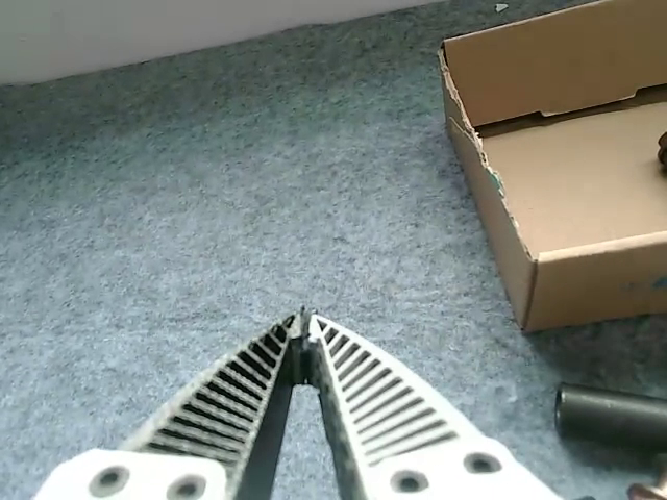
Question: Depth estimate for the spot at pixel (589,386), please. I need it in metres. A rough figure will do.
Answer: 0.17 m, roughly.

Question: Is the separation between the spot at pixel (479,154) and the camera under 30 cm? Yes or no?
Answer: yes

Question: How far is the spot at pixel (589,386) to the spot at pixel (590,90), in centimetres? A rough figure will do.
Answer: Just about 17 cm.

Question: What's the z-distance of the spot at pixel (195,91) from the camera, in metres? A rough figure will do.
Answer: Depth: 0.40 m.

